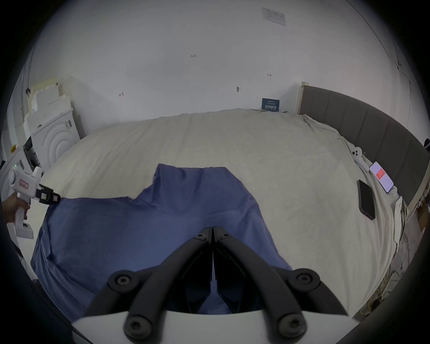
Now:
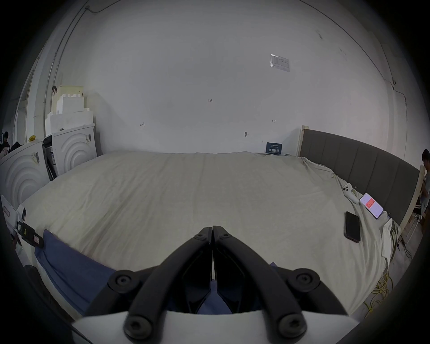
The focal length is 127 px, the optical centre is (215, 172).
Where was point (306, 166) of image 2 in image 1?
[309, 123]
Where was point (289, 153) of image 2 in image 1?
[287, 110]
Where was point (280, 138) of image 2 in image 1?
[277, 94]
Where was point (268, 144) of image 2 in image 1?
[264, 100]
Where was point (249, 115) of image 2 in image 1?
[240, 68]
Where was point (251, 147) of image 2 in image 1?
[245, 104]
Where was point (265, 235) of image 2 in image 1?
[269, 209]
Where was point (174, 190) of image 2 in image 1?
[151, 157]
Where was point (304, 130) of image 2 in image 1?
[304, 87]
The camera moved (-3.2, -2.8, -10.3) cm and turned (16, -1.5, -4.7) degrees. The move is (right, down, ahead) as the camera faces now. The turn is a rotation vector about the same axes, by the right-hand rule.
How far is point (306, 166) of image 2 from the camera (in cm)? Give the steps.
Same point in image 1: (309, 123)
Lens distortion: too large to triangulate
Depth by eye ≈ 77.8 cm
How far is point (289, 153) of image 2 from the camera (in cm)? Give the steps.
Same point in image 1: (287, 110)
Lens distortion: too large to triangulate
Depth by eye ≈ 119.4 cm
